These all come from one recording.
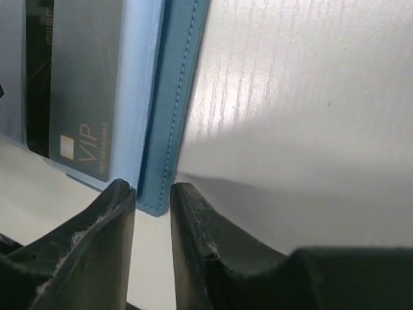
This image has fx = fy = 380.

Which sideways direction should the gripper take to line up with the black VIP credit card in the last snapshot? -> Left.
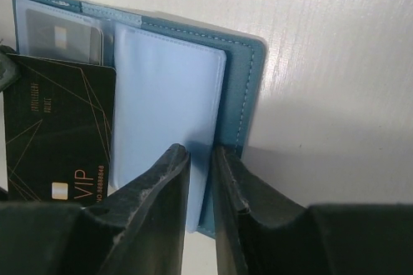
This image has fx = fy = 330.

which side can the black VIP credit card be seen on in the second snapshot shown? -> Left.
